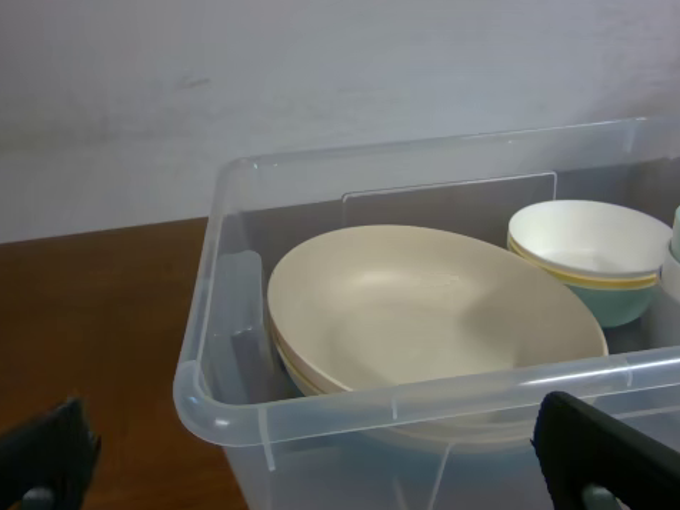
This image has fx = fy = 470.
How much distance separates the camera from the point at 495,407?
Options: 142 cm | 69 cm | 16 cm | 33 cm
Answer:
16 cm
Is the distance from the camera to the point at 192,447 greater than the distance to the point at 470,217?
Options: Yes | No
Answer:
No
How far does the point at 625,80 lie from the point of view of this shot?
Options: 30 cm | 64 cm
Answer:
64 cm
